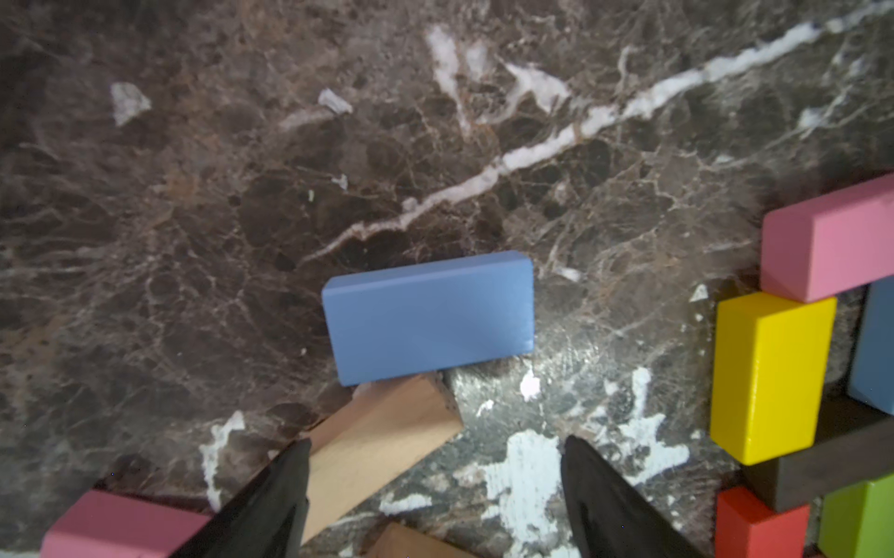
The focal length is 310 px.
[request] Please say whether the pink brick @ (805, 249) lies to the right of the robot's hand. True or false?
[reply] True.
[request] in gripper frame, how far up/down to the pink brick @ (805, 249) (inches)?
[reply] Up by 2.0 in.
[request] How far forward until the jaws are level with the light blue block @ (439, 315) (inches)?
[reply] Approx. 0.6 in.
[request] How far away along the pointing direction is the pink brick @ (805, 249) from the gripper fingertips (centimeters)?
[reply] Approx. 3.3 cm.
